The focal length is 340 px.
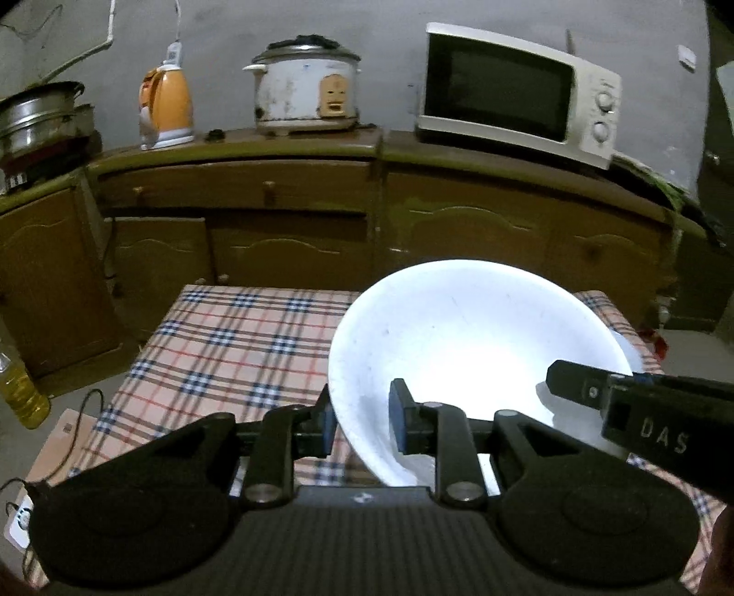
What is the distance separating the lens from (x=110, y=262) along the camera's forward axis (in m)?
0.794

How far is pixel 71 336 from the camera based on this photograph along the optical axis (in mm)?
788

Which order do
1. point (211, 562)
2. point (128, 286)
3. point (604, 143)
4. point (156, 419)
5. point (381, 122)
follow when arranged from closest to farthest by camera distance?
point (211, 562) < point (156, 419) < point (604, 143) < point (128, 286) < point (381, 122)

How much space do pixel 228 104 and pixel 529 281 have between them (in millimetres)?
1214

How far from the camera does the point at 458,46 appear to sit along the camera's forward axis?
1.695 ft

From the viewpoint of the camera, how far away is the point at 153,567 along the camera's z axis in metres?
0.034

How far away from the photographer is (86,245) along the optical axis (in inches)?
28.41

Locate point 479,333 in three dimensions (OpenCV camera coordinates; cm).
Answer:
(6.9, 1.3, 20.0)

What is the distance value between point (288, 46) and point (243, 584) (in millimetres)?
897

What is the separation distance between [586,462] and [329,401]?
0.094 m

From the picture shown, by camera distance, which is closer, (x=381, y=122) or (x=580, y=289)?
(x=580, y=289)

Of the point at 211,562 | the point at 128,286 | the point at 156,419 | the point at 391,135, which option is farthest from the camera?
the point at 128,286

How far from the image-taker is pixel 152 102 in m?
0.612

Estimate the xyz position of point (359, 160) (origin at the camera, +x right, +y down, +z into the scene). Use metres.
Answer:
(-0.011, -0.291, 0.609)

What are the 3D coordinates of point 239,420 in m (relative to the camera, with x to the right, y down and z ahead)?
(-0.152, 0.130, 0.379)

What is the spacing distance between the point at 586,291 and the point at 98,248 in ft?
4.317

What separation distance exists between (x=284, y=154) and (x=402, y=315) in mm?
562

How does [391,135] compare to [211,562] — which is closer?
[211,562]

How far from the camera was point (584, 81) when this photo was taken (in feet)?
1.625

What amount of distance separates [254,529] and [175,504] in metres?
0.017

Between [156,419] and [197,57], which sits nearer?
[156,419]

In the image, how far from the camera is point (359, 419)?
0.129 m

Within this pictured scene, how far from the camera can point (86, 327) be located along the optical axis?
0.818m
